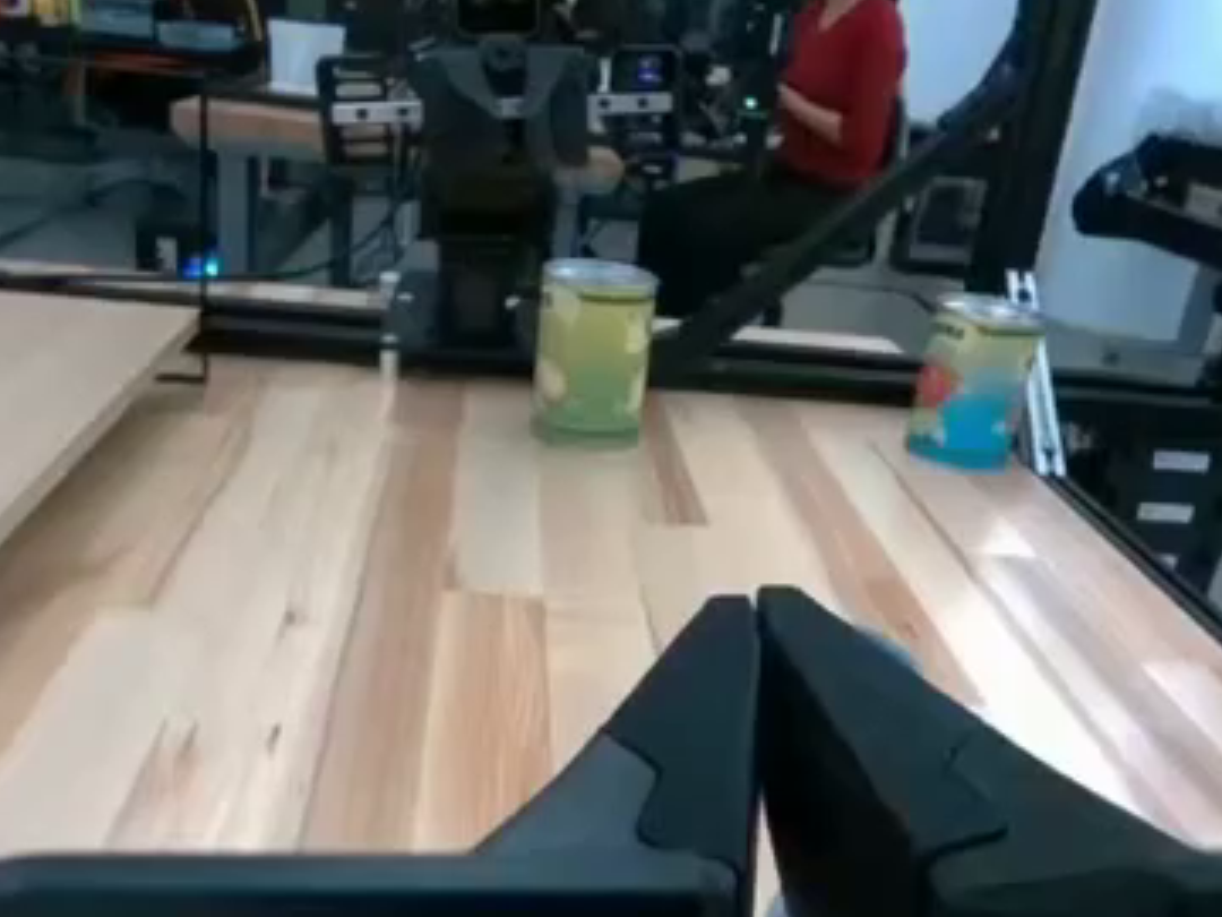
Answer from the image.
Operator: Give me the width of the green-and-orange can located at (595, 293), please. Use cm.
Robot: 6.3
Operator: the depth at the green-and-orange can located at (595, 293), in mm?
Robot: 618
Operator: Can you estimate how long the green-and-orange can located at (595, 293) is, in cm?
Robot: 10.2
